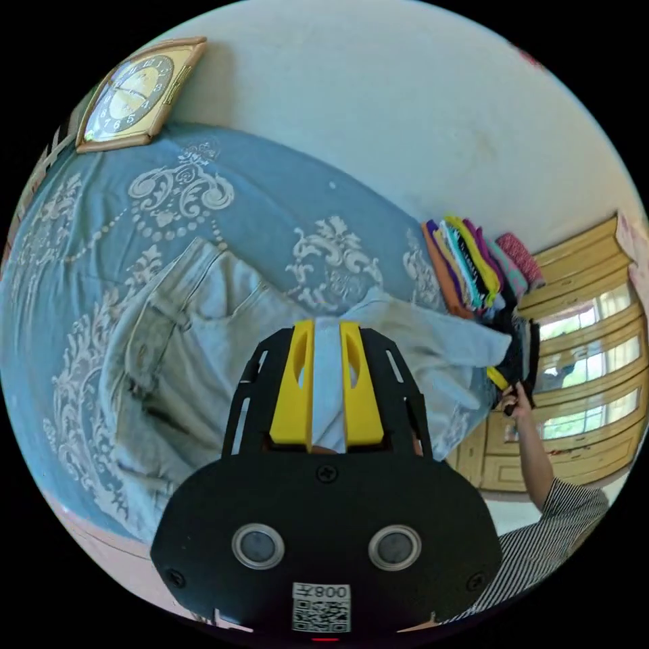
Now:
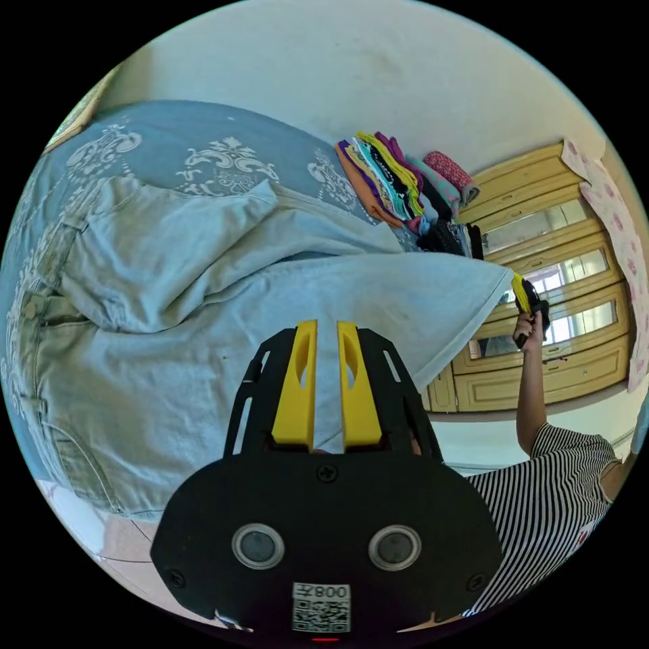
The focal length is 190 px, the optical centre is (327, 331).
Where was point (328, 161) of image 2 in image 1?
[417, 247]
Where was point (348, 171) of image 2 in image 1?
[434, 259]
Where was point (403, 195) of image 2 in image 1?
[484, 296]
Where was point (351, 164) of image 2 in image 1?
[438, 252]
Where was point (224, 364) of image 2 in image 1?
hidden
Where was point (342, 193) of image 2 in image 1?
[429, 288]
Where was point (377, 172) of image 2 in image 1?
[462, 267]
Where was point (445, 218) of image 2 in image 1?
[510, 307]
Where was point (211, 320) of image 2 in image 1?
hidden
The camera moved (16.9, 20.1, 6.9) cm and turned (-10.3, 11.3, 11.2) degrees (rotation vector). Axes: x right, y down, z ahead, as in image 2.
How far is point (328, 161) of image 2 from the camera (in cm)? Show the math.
Match in image 1: (417, 247)
Lens distortion: too large to triangulate
Depth ~ 68.4 cm
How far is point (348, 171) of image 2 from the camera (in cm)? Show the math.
Match in image 1: (434, 259)
Lens distortion: too large to triangulate
Depth ~ 73.7 cm
